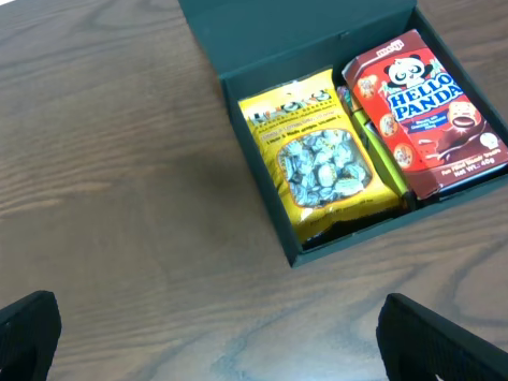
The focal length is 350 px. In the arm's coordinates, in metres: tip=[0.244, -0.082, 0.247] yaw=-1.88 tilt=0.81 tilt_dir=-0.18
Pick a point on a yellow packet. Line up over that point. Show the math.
Yellow packet: pixel (333, 191)
Going straight down, the gripper lands at: (250, 314)
Offset right in the image ≈ 0.083 m
Offset up in the image ≈ 0.109 m
Image right, in the arm's axes = (cos(yaw), sin(yaw)) = (cos(-1.88), sin(-1.88)) = (-0.304, -0.953)
Image up, in the arm's axes = (-sin(yaw), cos(yaw)) = (0.953, -0.304)
Move = offset right · image right + offset up · image up = 0.083 · (-0.304, -0.953) + 0.109 · (0.953, -0.304) = (0.079, -0.112) m
New position = tip + move = (0.244, -0.082) + (0.079, -0.112) = (0.323, -0.194) m
Distance to move = √(0.079² + (-0.112)²) = 0.137 m
Already lined up (within 0.02 m)? 0.137 ≥ 0.02, so no
